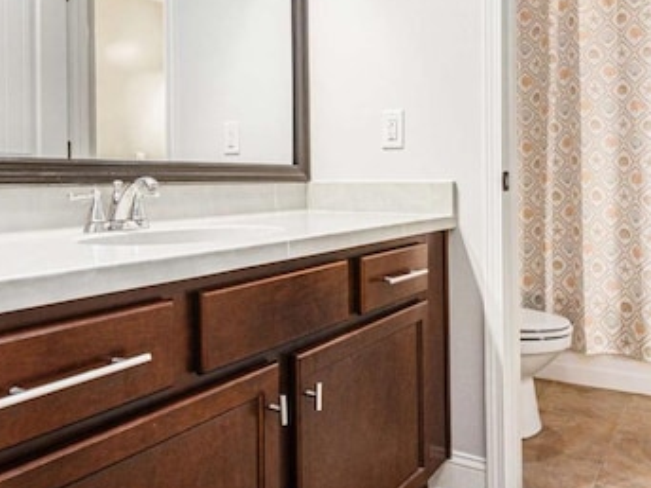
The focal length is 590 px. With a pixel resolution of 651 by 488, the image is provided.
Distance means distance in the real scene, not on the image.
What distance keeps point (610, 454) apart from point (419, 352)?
954 mm

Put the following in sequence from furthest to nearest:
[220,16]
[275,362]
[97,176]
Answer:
[220,16] → [97,176] → [275,362]

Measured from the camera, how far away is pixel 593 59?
98.5 inches

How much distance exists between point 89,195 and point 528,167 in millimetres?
2045

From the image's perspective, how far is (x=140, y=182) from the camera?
1425 millimetres

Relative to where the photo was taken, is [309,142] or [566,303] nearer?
[309,142]

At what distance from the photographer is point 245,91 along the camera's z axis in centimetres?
181

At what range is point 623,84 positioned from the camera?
245 centimetres

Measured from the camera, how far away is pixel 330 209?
196cm

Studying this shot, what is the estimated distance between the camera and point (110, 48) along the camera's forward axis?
57.3 inches

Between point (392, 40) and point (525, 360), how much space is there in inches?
48.2

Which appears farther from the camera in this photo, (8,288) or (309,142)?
(309,142)

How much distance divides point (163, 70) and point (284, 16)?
52 cm

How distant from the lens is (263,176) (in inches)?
73.0

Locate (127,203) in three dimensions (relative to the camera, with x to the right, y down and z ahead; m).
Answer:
(-0.45, -0.10, 1.42)

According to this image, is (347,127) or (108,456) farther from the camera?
(347,127)

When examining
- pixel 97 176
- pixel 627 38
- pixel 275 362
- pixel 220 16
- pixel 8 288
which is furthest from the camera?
pixel 627 38

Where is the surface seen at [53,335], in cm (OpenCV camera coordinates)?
(-33, 11, 77)

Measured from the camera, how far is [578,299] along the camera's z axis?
2.68 metres

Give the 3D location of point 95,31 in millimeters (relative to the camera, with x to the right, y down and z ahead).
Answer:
(-540, -507, 1419)

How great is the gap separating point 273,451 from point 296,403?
3.6 inches

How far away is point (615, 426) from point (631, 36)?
5.36 ft

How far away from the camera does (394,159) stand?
1.82 m
